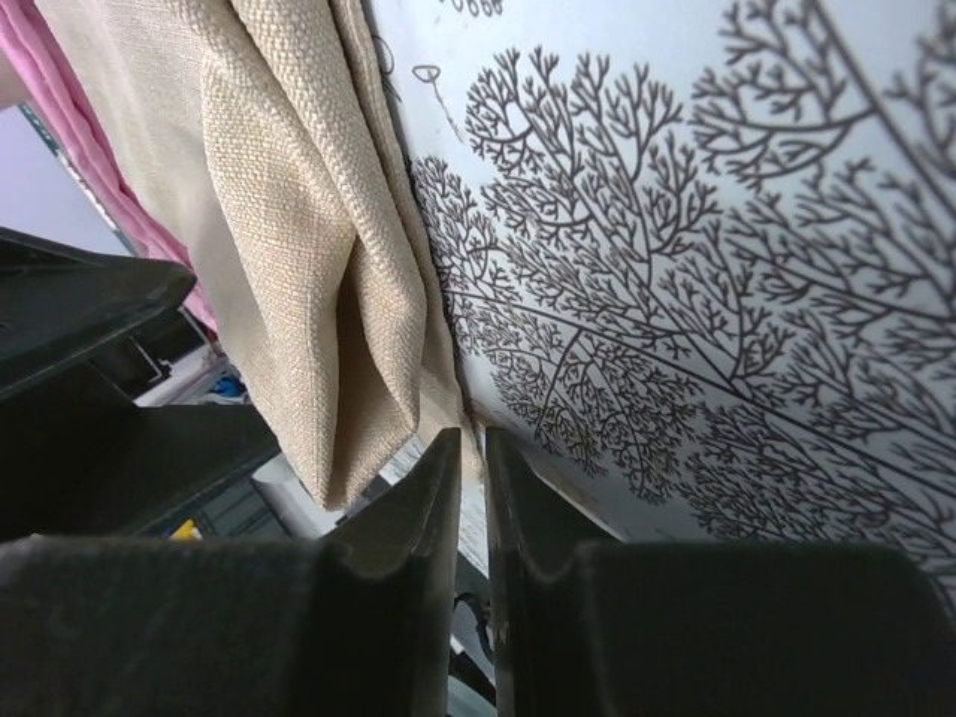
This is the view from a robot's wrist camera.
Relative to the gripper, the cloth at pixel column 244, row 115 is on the left.
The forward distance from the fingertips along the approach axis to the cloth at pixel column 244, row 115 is 1.4 cm.
